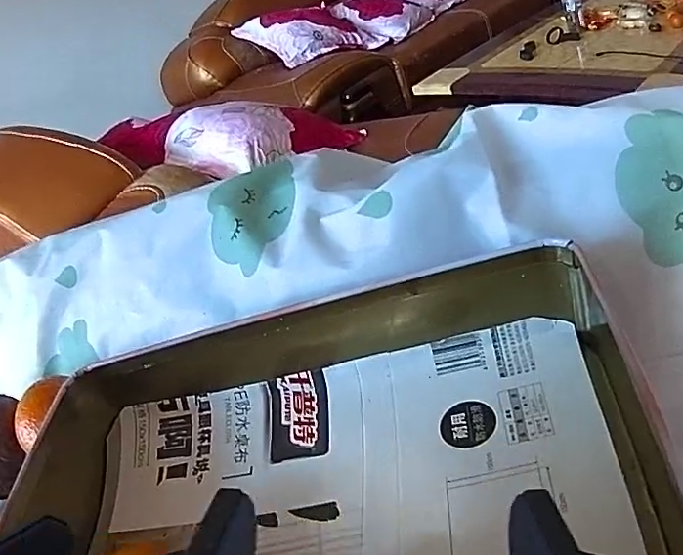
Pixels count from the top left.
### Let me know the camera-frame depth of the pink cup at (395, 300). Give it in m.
I don't see the pink cup anywhere in the frame.

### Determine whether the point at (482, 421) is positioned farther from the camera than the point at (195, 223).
no

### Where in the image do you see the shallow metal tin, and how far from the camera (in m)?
(335, 311), 0.208 metres

